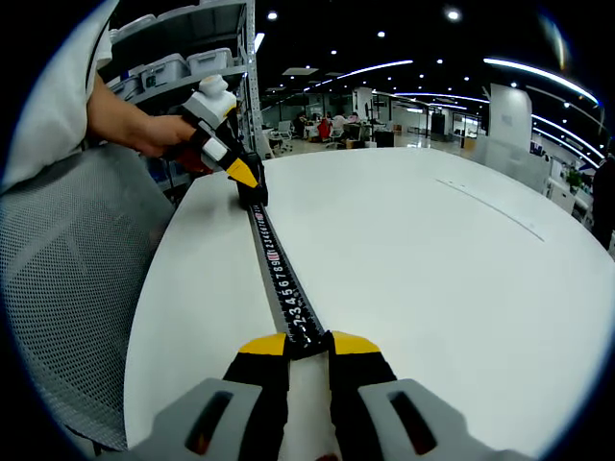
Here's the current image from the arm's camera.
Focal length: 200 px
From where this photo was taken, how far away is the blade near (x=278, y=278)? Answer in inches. About 6 inches
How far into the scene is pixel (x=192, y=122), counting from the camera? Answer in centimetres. About 22 centimetres
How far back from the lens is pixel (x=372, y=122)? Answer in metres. About 4.14 metres
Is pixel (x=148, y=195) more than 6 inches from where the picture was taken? Yes
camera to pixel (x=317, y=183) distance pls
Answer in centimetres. About 39 centimetres
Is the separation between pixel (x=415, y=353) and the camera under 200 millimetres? Yes
